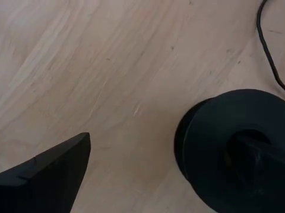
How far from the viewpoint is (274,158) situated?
0.074m

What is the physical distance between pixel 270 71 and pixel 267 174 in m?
0.087

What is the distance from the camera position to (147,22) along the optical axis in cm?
13.9

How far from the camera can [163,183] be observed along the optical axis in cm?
13.0

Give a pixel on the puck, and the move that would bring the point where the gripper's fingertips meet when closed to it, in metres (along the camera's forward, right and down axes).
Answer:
[247, 118], offset (-0.012, 0.044, -0.014)

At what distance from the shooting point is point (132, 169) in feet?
0.429

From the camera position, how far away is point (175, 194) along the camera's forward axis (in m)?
0.129

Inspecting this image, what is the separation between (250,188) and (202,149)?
0.087 ft

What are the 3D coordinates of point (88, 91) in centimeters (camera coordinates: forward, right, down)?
(13.5, -3.8, -1.0)

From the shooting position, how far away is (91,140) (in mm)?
133

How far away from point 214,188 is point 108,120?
0.078m

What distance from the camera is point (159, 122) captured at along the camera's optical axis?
13.3 cm

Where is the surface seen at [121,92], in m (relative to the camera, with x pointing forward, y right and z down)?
(0.135, -0.014, -0.010)

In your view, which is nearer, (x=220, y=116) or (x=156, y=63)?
(x=220, y=116)

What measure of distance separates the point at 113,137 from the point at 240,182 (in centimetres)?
8.0

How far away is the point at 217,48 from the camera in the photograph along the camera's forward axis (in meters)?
0.136

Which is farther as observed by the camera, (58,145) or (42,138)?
(42,138)

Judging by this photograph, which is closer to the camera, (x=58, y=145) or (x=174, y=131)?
(x=58, y=145)
